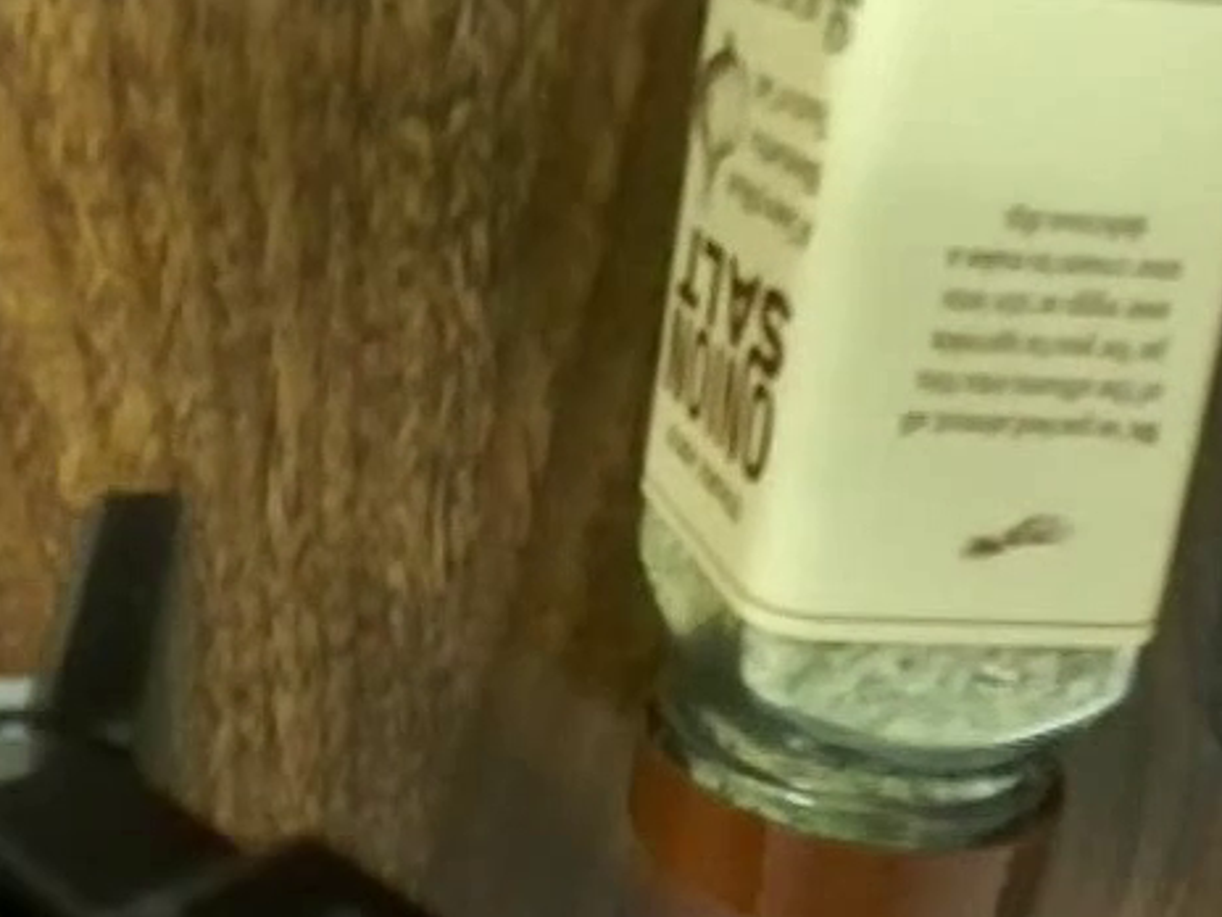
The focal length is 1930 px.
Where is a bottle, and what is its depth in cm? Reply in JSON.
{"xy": [991, 11], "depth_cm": 16.3}
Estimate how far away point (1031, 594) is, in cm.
18.0
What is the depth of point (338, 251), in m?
0.206
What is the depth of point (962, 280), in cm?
17.0
